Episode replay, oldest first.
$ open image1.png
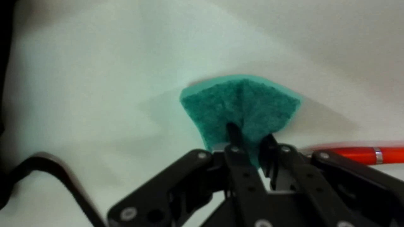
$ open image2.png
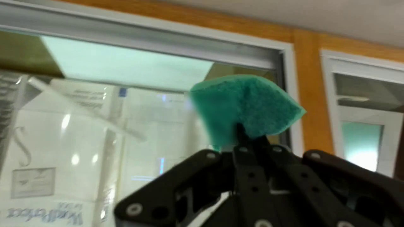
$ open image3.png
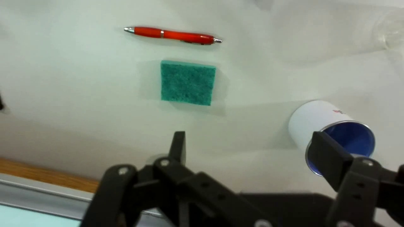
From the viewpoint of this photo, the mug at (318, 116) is 13.4 inches away.
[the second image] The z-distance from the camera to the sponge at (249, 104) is 6.0 inches.
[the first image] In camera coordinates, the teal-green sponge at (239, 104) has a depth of 6.3 inches.
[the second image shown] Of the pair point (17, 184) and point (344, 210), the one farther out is point (17, 184).
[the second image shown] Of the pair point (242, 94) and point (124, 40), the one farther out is point (124, 40).
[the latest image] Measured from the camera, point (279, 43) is 13.5 inches away.
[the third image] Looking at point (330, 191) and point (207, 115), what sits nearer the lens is point (207, 115).
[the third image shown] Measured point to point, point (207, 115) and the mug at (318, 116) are 6.7 inches apart.
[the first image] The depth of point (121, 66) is 7.2 inches.
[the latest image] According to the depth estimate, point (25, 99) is 14.4 inches from the camera.
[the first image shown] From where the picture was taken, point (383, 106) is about 5.9 inches away.
